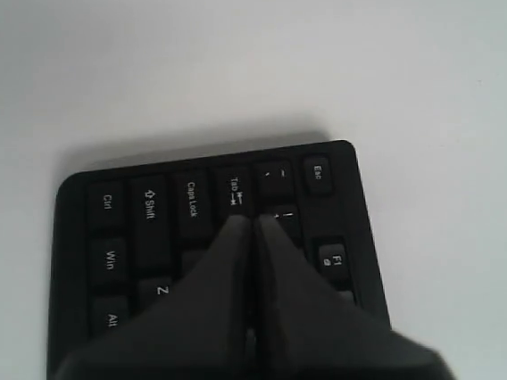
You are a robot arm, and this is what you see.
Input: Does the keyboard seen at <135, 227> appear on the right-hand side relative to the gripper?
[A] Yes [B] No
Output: [B] No
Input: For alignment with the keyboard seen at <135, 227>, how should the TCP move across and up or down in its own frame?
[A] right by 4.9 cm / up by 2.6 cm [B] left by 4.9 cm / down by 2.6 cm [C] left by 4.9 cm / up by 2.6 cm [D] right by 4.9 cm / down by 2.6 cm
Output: [B] left by 4.9 cm / down by 2.6 cm
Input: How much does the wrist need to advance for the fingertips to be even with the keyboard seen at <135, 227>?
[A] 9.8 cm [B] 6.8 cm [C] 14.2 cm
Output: [B] 6.8 cm
